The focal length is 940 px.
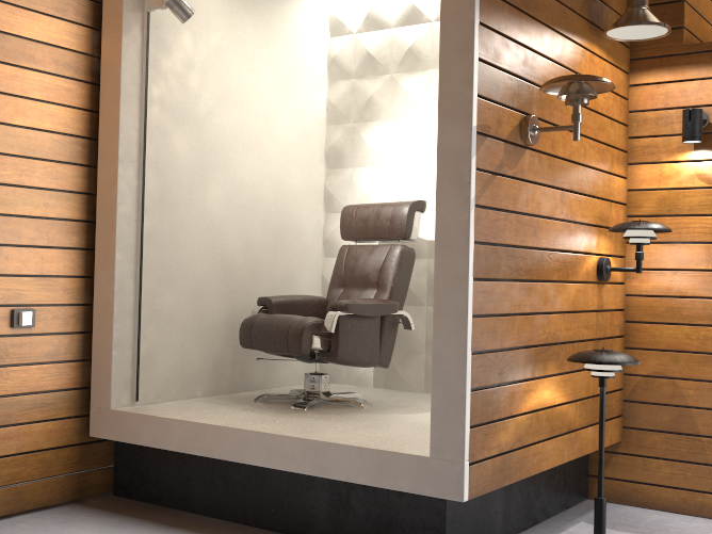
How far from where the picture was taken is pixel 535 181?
3.88 metres

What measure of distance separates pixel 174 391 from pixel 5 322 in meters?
0.96

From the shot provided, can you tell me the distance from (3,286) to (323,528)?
1.75 meters

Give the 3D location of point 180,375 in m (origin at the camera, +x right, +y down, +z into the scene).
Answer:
(-0.90, 0.56, 4.82)

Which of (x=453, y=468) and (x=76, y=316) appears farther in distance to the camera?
(x=76, y=316)

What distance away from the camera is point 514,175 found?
3.71 meters

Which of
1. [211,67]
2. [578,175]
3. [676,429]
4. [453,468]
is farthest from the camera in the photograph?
[211,67]

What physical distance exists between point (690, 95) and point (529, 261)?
1505 millimetres

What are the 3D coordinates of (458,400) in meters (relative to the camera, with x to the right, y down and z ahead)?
(0.37, 0.48, 3.41)

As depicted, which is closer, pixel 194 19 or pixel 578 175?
pixel 578 175

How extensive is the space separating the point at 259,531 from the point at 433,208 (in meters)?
2.16

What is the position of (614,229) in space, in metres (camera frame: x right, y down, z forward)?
(1.19, -0.17, 4.38)

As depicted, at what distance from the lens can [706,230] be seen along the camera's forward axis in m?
4.62

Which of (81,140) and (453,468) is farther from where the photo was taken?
(81,140)

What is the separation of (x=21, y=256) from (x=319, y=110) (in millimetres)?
2206

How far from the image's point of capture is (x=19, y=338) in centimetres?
423

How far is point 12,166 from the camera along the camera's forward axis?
4.18 metres

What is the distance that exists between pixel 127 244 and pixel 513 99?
1.97 metres

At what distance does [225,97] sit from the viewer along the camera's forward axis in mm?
5069

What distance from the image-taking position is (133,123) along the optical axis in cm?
453

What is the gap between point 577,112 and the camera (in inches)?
145

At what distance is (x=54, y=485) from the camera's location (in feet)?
14.4

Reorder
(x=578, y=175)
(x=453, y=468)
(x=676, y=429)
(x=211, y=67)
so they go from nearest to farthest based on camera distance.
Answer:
(x=453, y=468) → (x=578, y=175) → (x=676, y=429) → (x=211, y=67)
